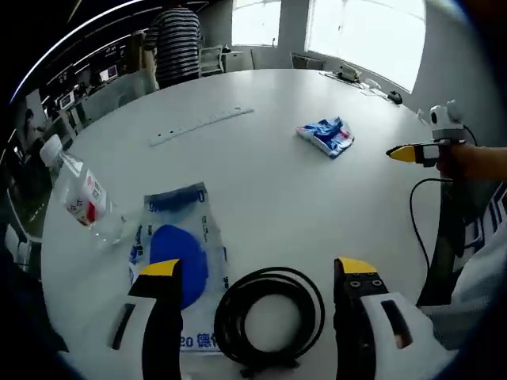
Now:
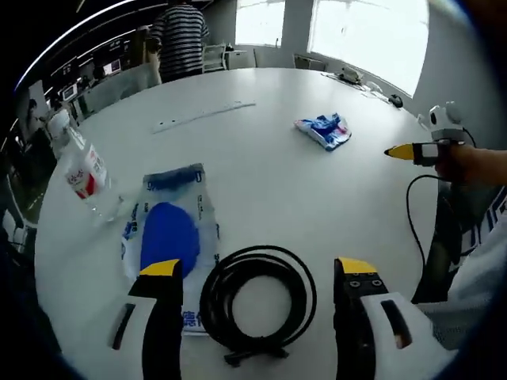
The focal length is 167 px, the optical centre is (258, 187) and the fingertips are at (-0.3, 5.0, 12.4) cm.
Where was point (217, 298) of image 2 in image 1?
[230, 320]
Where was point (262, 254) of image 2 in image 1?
[271, 274]
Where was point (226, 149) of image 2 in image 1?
[228, 162]
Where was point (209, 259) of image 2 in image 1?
[218, 282]
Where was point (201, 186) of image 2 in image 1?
[205, 206]
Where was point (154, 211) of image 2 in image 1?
[159, 234]
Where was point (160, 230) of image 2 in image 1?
[166, 254]
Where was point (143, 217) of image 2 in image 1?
[148, 240]
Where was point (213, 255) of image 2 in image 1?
[222, 278]
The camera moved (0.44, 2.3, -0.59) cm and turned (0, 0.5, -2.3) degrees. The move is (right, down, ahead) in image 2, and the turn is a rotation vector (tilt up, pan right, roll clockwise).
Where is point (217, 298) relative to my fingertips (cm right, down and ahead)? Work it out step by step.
Match in image 1: (230, 320)
Lens distortion: too large to triangulate
Depth ≈ 13.0 cm
Right of the camera ≈ -3.9 cm
Down from the camera ≈ 10.5 cm
From the fingertips = (right, down, depth) − fingertips = (-3.9, 10.5, 13.0) − (-0.3, 5.0, 12.4) = (-3.6, 5.5, 0.6) cm
Would the fingertips close on that exact spot? no
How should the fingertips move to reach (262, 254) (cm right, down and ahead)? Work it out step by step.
Match in image 1: (271, 274)
Lens distortion: too large to triangulate
Depth ≈ 17.0 cm
Right of the camera ≈ 0.5 cm
Down from the camera ≈ 7.2 cm
From the fingertips = (right, down, depth) − fingertips = (0.5, 7.2, 17.0) − (-0.3, 5.0, 12.4) = (0.8, 2.2, 4.6) cm
Would the fingertips close on that exact spot? no
